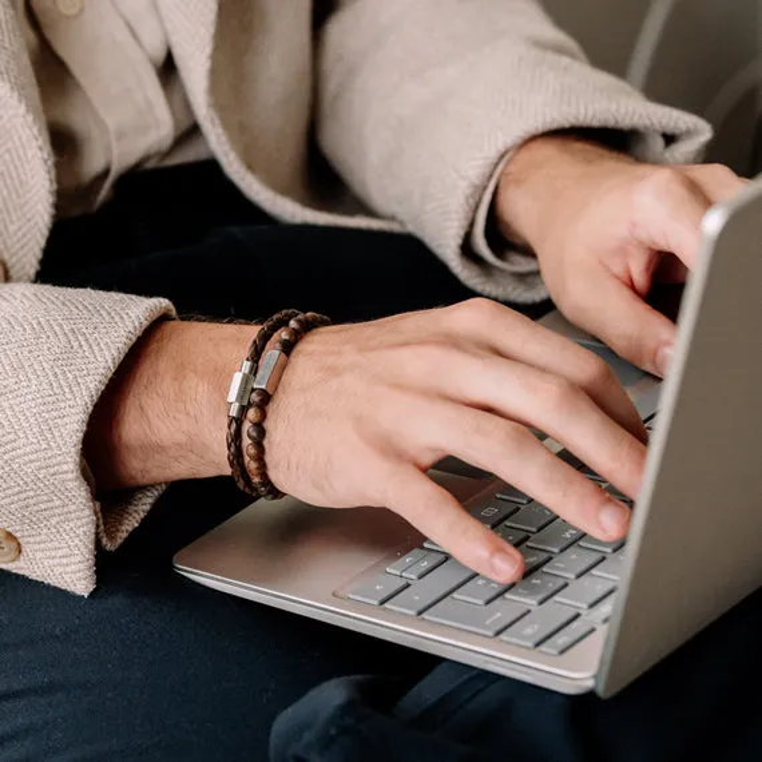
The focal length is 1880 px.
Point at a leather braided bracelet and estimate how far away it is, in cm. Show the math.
Position in the image: (258, 397)
Opposite edges: (238, 487), (284, 310)
Size in pixels = √((284 - 238)² + (487 - 310)²) = 183 px
True size ≈ 7.2 cm
Depth = focal length · true size / size in pixels = 1880 · 7.2 / 183 = 74.0 cm
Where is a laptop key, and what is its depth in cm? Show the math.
Position in the image: (476, 615)
Opposite edges: (424, 614), (523, 615)
Size in pixels = √((523 - 424)² + (615 - 614)²) = 99 px
True size ≈ 3.5 cm
Depth = focal length · true size / size in pixels = 1880 · 3.5 / 99 = 66.5 cm
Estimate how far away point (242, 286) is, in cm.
91.2
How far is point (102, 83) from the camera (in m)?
0.97
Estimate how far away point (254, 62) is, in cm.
104.3
